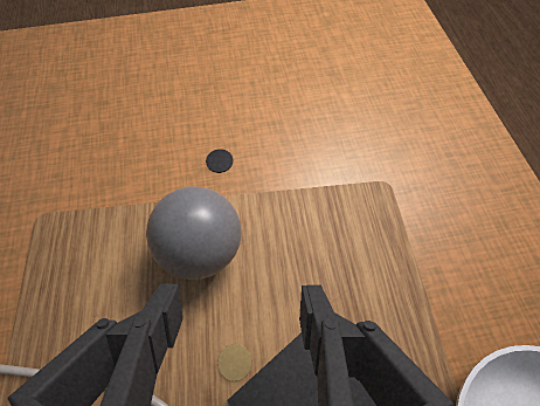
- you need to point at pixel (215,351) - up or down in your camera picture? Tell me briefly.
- Seen from the hand camera, aiming at pixel (215,351) calls for a shift down.
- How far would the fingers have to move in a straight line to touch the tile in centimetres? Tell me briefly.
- The separation between the fingertips and the tile measures 10cm.
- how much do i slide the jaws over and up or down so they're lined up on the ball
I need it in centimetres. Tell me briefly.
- To face the ball head-on, the hand should translate 3cm left and 2cm up.
